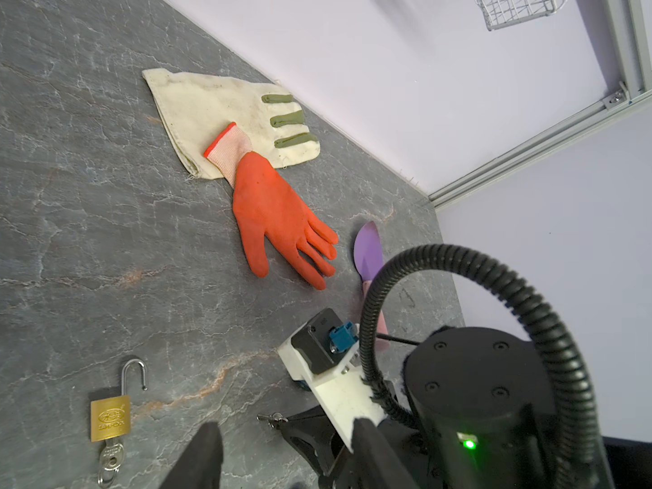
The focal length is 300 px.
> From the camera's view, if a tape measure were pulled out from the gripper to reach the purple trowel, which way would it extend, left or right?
Right
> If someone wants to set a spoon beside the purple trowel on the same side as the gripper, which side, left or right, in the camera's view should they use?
Left
